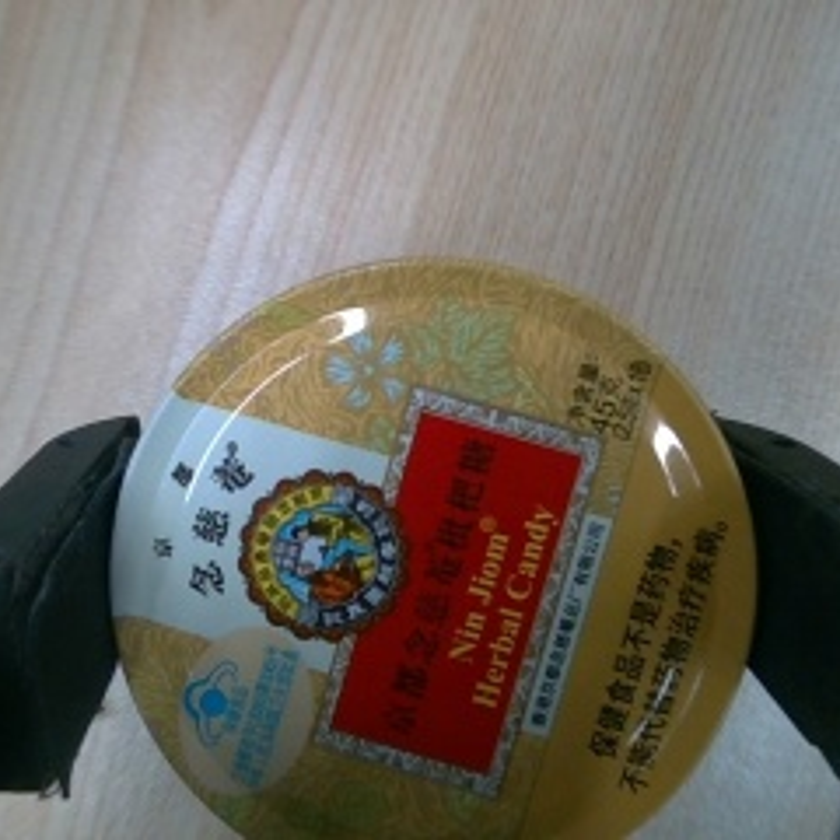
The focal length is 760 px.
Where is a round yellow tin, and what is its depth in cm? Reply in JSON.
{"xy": [432, 561], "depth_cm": 7.7}
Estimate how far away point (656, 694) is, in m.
0.076
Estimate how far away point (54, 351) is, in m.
0.115
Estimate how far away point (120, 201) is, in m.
0.115
